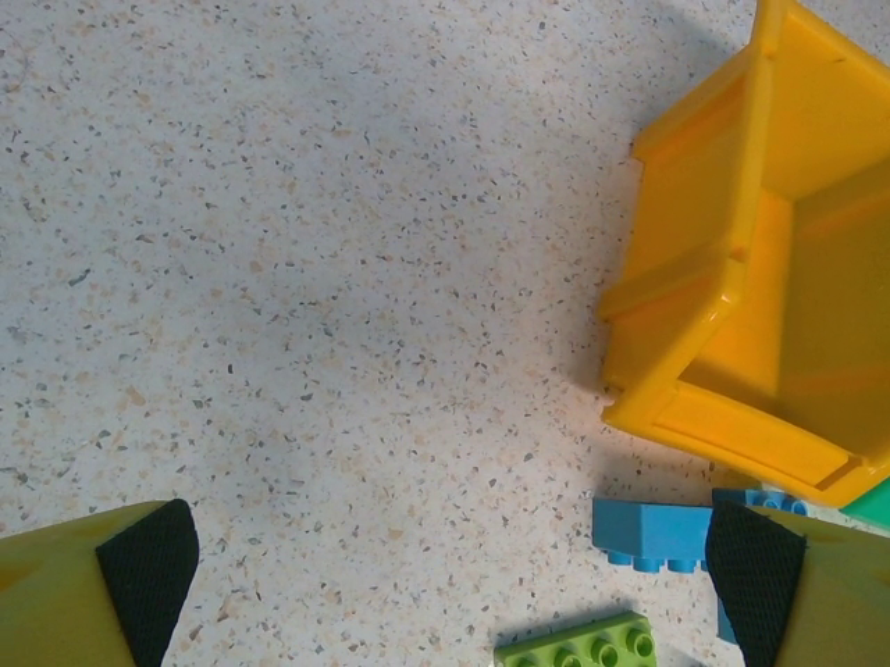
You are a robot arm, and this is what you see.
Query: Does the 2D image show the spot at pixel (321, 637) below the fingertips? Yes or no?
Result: Yes.
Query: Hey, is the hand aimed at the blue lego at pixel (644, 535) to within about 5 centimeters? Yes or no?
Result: No.
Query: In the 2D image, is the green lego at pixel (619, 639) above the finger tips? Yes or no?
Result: No.
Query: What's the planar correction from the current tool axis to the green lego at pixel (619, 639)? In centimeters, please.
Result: Move 6.5 centimeters to the right and 12.6 centimeters down.
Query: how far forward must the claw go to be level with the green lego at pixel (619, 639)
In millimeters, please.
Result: Estimated 64 millimeters.
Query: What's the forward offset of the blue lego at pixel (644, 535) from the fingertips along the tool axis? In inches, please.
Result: 2.9 inches more.
